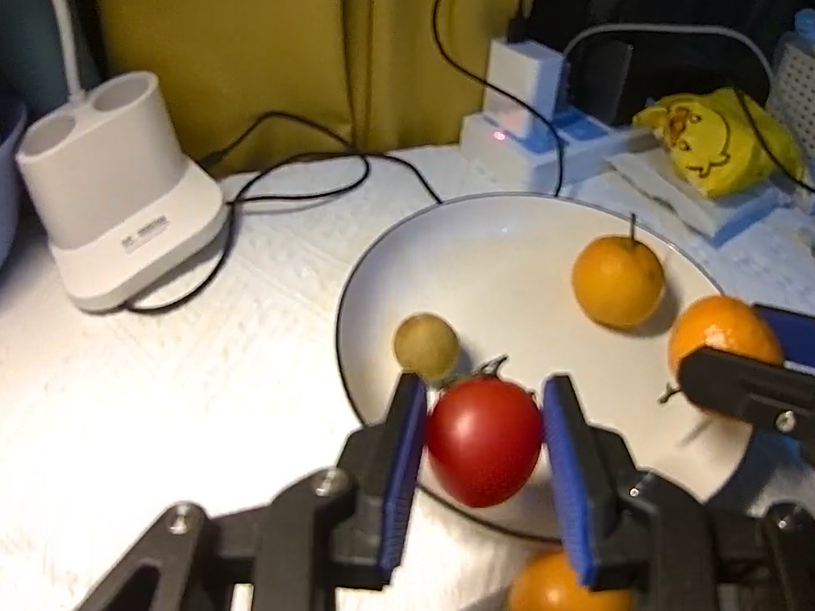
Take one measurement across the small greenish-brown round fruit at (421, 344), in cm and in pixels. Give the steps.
Real size ≈ 2.7 cm
Opposite edges: (394, 330), (458, 363)
Size in pixels = sqrt((458 - 394)^2 + (363 - 330)^2) = 72 px
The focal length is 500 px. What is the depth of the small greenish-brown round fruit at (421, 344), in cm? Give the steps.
Distance = focal length * real size / size in pixels = 500 * 2.7 / 72 = 18.8 cm
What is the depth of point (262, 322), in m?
0.207
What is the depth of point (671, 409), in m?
0.196
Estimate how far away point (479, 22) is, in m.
0.280
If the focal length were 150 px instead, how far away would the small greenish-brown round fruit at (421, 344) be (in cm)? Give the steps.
Distance = focal length * real size / size in pixels = 150 * 2.7 / 72 = 5.6 cm
